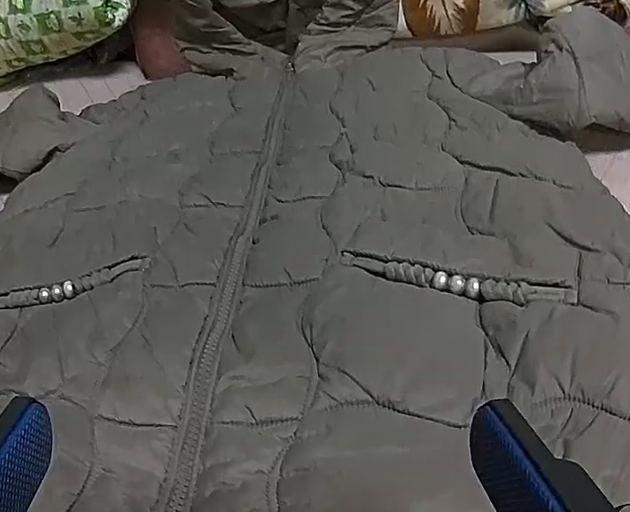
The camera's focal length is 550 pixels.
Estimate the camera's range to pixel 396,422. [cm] ~22.4 cm.
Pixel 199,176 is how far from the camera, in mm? ~424 mm.
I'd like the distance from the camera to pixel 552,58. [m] ~0.442 m.
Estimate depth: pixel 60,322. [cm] ~29.7 cm.
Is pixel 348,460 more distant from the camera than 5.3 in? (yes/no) Yes.
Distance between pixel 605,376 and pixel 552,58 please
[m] ~0.332 m.
